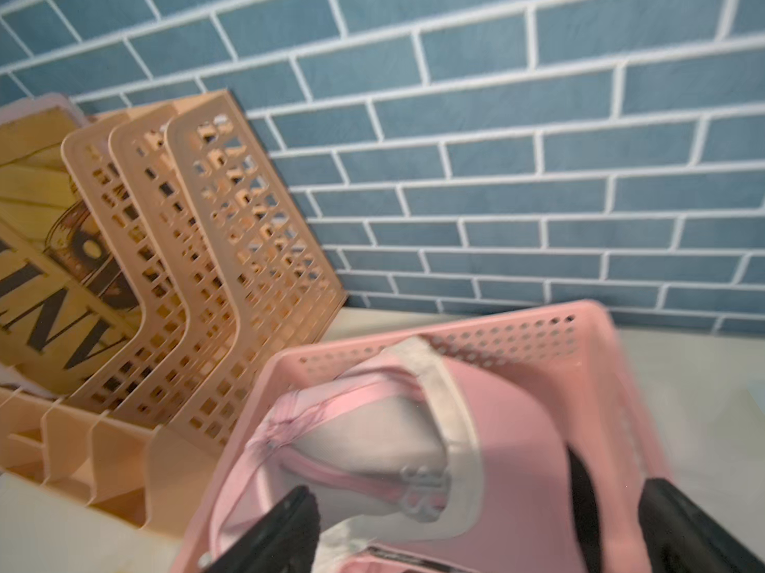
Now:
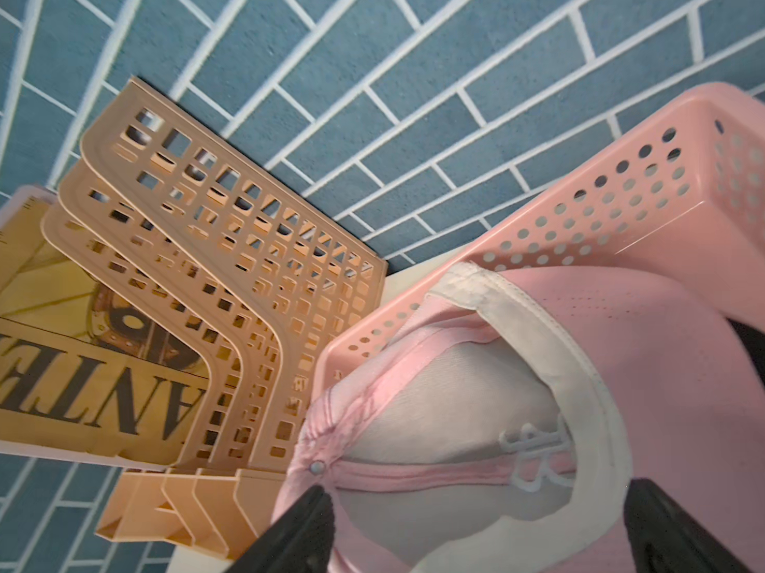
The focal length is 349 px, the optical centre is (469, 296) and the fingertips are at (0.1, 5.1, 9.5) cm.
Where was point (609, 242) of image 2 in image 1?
[517, 364]
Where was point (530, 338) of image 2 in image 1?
[445, 409]
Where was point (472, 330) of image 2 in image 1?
[409, 388]
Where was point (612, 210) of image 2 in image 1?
[525, 345]
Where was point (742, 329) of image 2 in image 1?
[572, 455]
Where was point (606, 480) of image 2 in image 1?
[460, 517]
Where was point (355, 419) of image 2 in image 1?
[307, 420]
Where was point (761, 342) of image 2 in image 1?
[579, 466]
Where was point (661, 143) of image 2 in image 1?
[565, 321]
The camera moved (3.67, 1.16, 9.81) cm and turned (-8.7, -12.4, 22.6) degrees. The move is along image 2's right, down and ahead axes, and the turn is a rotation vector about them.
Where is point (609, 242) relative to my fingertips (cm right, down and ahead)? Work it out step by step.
Same point in image 1: (517, 364)
Lens distortion: small, but non-square pixels can throw off triangulation
Estimated depth ~ 27.0 cm
Right of the camera ~ 10.8 cm
Down from the camera ~ -3.9 cm
Offset = (right, down, depth) - fingertips = (10.8, -3.9, 27.0) - (0.1, 5.1, 9.5) = (10.7, -9.0, 17.5) cm
Between the fingers? no
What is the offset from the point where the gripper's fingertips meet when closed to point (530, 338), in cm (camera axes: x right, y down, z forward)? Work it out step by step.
Same point in image 1: (445, 409)
Lens distortion: small, but non-square pixels can throw off triangulation
Estimated depth ~ 17.8 cm
Right of the camera = (x - centre x) * depth / focal length = (530 - 469) * 17.8 / 349 = 3.1 cm
Down from the camera = (y - centre y) * depth / focal length = (338 - 296) * 17.8 / 349 = 2.1 cm
Offset = (right, down, depth) - fingertips = (3.1, 2.1, 17.8) - (0.1, 5.1, 9.5) = (3.0, -3.0, 8.3) cm
Between the fingers? no
